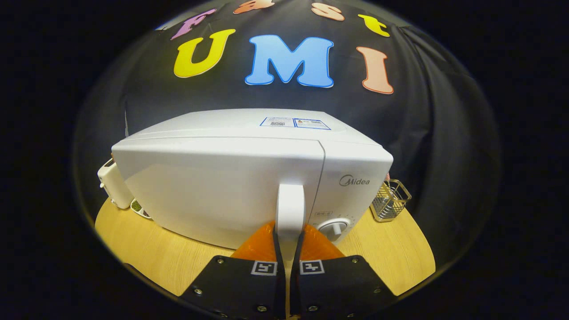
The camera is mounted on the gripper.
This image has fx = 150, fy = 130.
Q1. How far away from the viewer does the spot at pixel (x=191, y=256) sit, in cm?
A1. 18.4 cm

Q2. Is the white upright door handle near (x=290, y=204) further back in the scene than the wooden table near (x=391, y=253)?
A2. No

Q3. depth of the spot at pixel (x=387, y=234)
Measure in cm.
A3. 26.1 cm

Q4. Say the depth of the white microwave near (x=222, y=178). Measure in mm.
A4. 111 mm

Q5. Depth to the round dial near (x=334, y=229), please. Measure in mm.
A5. 140 mm

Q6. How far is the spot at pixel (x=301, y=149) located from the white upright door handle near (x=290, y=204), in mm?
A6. 47 mm

